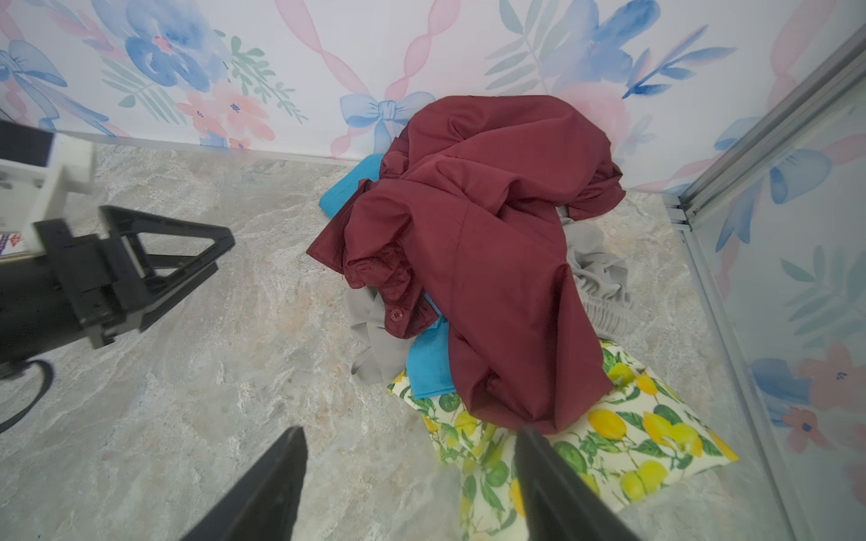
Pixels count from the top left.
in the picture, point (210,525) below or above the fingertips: Below
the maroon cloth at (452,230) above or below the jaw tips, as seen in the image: Above
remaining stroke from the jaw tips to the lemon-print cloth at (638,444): 0.074 meters
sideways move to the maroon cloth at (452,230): Right: 0.039 meters
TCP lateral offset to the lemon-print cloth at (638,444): Right: 0.162 meters
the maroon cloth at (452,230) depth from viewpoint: 0.261 meters
